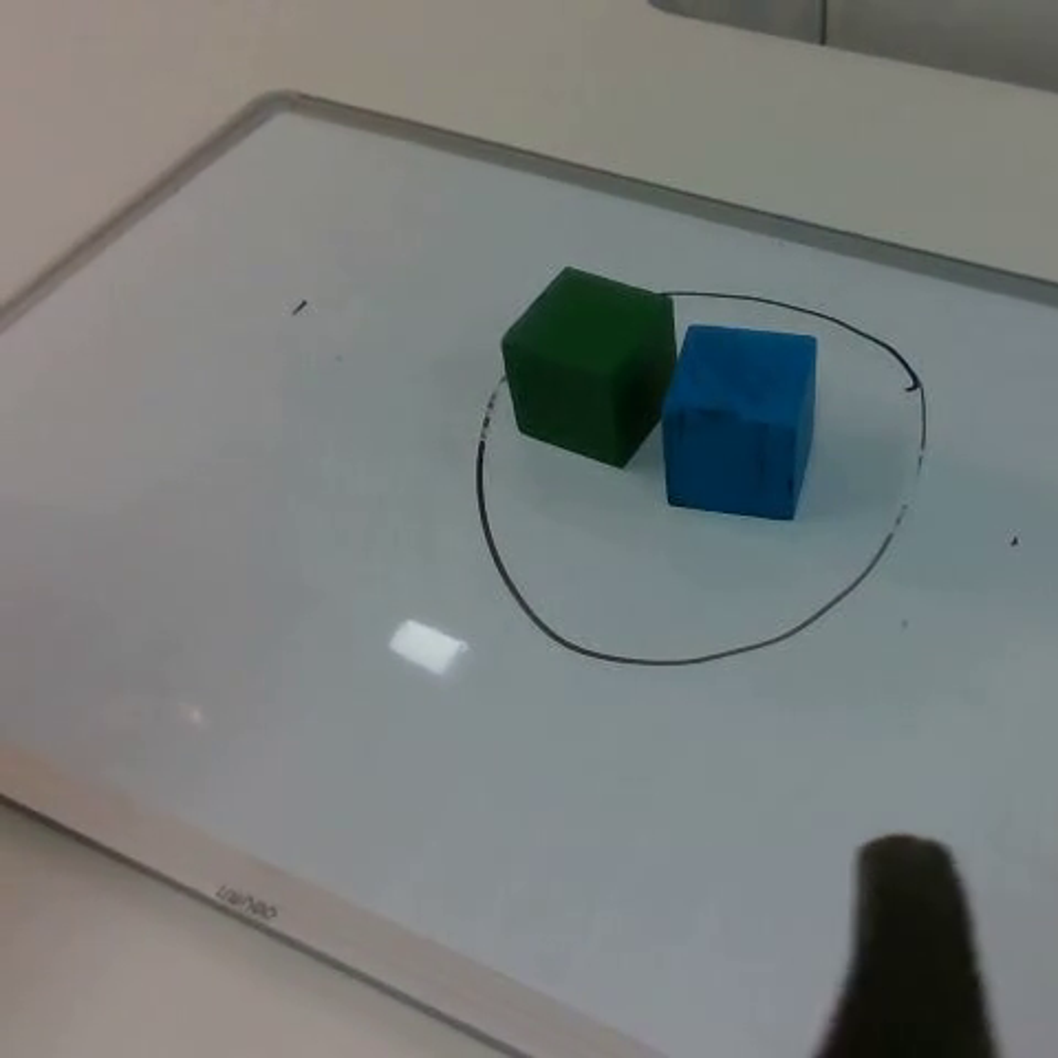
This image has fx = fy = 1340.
Operator: Suppose the image is cut down the middle and the two halves trade places. Would the blue cube at column 737, row 413 then sit in the left-hand half?
Robot: yes
Operator: Starting at the middle of the photo, does the path to the blue cube at column 737, row 413 head towards or away from the left border?
Robot: away from
